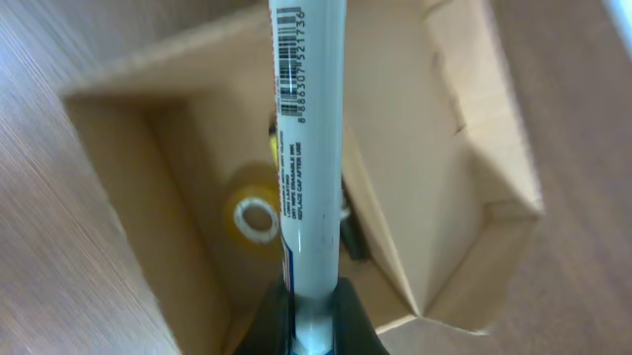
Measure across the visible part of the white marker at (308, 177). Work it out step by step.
Actual size ≈ 1.4 cm
Edges: (279, 177), (340, 177)
Apparent size = 340 − 279 = 61 px
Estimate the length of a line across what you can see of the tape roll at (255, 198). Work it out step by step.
Actual size ≈ 5.9 cm
Edges: (250, 185), (253, 252)
Apparent size = √((253 − 250)² + (252 − 185)²) = 67 px
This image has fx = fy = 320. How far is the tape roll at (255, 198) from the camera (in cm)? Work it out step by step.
Depth = focal length × actual size / apparent size = 320 × 5.9 / 67 = 28.2 cm
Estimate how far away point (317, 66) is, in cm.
6.4
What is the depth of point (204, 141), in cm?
26.4
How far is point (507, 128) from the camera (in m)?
0.234
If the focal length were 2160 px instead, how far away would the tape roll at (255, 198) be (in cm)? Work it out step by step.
Depth = focal length × actual size / apparent size = 2160 × 5.9 / 67 = 190.2 cm
